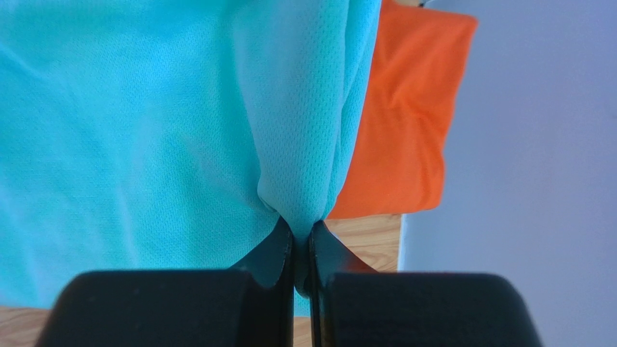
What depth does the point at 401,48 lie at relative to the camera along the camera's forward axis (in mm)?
260

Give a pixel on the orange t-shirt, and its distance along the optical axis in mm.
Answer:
(406, 115), 280 mm

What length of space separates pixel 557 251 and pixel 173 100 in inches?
14.43

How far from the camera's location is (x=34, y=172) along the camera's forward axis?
0.16 meters

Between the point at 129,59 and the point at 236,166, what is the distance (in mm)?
76

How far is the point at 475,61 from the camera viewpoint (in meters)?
0.35

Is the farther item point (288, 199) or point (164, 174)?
point (164, 174)

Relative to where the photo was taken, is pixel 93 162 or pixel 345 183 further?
pixel 345 183

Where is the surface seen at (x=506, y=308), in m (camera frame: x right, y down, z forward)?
(0.020, 0.014, 0.031)

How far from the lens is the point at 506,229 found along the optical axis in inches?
13.39

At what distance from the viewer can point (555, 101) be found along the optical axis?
297mm

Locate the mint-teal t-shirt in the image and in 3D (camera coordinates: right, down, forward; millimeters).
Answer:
(145, 115), at (-84, -30, 163)

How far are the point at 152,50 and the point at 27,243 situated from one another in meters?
0.13

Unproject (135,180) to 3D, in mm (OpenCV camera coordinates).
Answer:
(-91, 4, 167)

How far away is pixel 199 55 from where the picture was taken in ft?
0.53

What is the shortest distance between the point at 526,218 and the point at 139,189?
36.1 cm

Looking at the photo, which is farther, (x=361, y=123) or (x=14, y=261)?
(x=361, y=123)

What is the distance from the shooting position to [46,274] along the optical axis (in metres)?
0.18

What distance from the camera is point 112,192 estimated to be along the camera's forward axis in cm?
16.9
